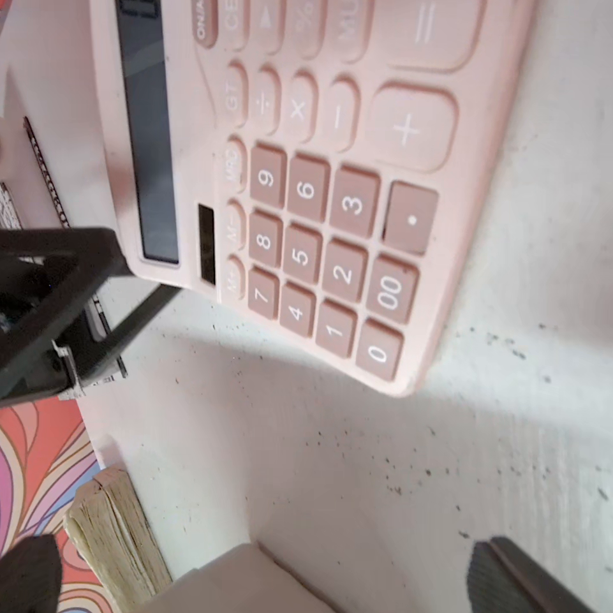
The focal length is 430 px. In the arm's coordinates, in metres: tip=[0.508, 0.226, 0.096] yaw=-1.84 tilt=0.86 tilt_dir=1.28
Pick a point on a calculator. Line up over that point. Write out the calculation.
Calculator: pixel (308, 68)
Going straight down, the gripper lands at: (461, 407)
Offset right in the picture ≈ -0.053 m
Offset up in the picture ≈ 0.095 m
Picture right, in the arm's axes = (cos(yaw), sin(yaw)) = (cos(-1.84), sin(-1.84)) = (-0.266, -0.964)
Picture up, in the arm's axes = (-sin(yaw), cos(yaw)) = (0.964, -0.266)
Move = offset right * picture right + offset up * picture up = -0.053 * (-0.266, -0.964) + 0.095 * (0.964, -0.266) = (0.106, 0.026) m
Goal = tip + move = (0.508, 0.226) + (0.106, 0.026) = (0.614, 0.252) m
Distance to move = sqrt(0.106^2 + 0.026^2) = 0.109 m
Already lined up (within 0.02 m)? 0.109 >= 0.02, so no
